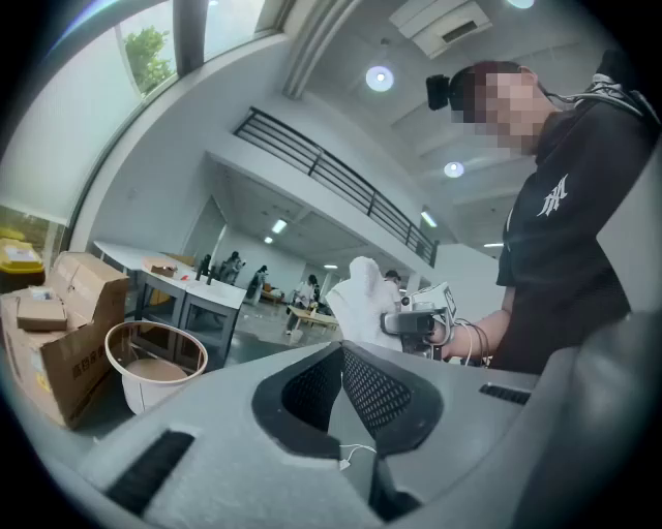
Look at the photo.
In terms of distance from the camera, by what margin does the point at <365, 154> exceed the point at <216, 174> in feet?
3.2 feet

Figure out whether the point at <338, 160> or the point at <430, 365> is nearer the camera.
the point at <430, 365>

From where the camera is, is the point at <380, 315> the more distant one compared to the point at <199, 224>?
no

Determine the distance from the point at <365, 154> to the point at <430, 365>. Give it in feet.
14.7 feet

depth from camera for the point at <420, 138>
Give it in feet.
10.4 feet

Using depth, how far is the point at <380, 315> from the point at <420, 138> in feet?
16.4 feet

